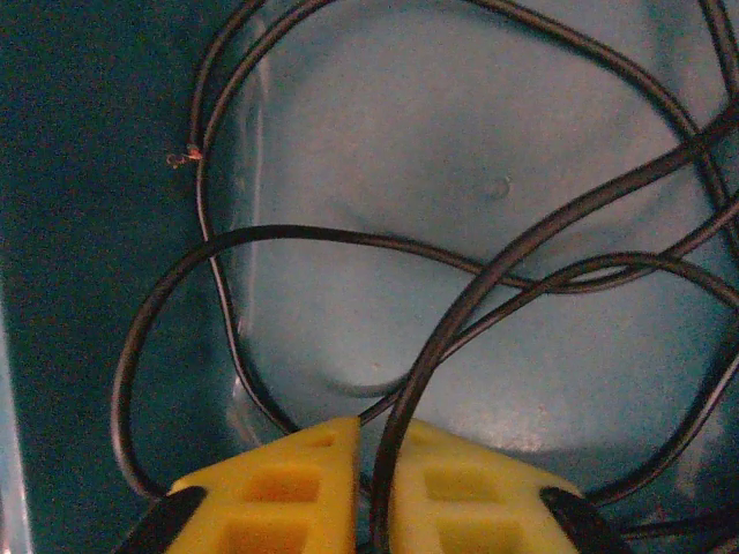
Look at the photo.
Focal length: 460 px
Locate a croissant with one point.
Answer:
No croissant visible.
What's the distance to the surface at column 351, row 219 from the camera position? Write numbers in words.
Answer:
Twelve centimetres.
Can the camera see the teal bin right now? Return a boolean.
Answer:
True
